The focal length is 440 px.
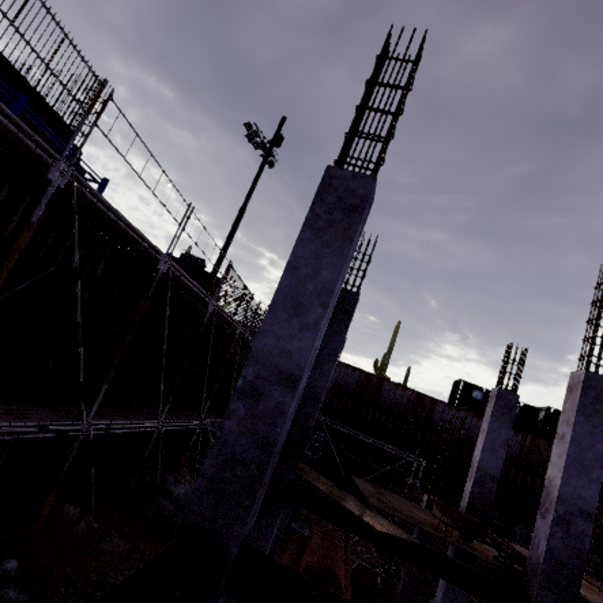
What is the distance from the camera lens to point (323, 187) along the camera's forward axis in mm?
5068

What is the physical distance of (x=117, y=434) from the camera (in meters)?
14.0

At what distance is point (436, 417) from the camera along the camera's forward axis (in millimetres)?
35012

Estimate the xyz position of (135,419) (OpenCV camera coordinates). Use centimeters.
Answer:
(-451, 317, 1157)

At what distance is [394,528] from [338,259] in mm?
6403

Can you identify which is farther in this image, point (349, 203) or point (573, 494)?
point (573, 494)

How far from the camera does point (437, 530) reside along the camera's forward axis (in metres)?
10.8

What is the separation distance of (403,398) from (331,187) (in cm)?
3040

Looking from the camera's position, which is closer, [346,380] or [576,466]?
[576,466]

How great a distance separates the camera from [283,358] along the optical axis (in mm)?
4617

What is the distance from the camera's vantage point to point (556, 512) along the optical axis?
8628 mm

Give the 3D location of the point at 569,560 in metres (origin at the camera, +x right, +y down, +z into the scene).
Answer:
(4.51, 4.37, 8.45)

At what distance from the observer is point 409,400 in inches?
1395

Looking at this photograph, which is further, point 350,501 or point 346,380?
point 346,380

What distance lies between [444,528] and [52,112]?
1606 centimetres

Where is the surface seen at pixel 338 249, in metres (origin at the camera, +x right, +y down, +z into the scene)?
(0.39, -0.59, 4.86)

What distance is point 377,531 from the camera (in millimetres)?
8988

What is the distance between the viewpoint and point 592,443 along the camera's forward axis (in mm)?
8856

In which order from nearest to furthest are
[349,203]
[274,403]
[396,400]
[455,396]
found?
[274,403] → [349,203] → [396,400] → [455,396]

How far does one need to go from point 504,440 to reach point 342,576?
6.12 metres

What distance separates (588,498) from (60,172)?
34.0 feet

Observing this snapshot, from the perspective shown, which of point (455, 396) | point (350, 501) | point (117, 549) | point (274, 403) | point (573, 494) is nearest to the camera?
point (274, 403)

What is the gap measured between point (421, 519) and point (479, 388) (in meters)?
31.3
